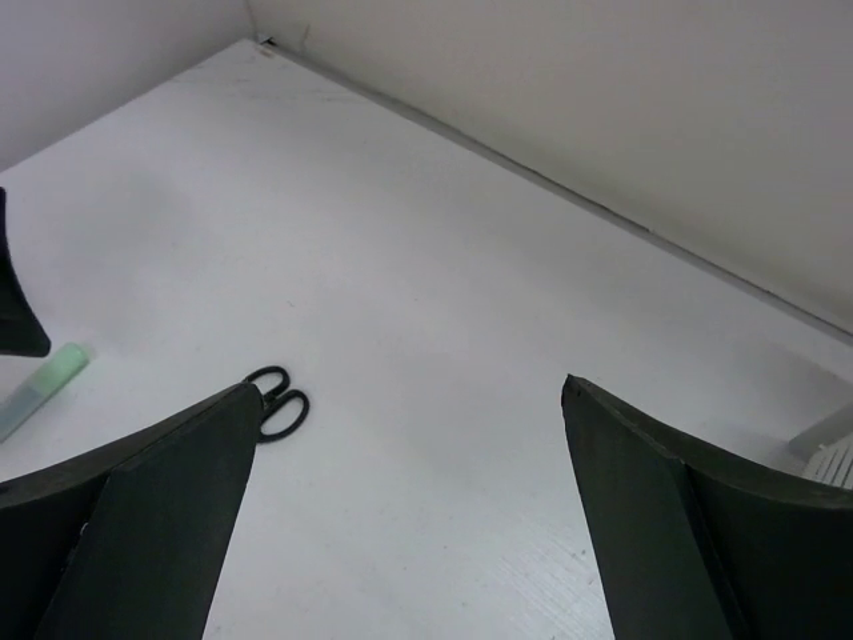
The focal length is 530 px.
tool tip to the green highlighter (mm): 423
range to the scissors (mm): 432
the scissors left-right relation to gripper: left
